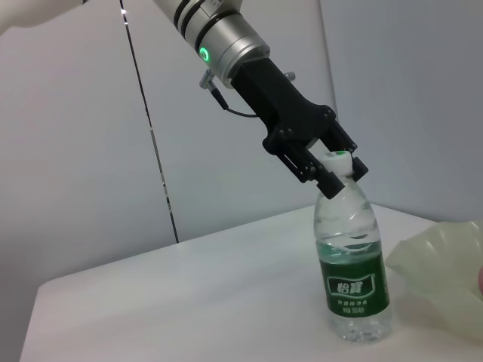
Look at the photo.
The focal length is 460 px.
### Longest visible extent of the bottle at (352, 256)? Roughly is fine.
Approximately 182 mm.

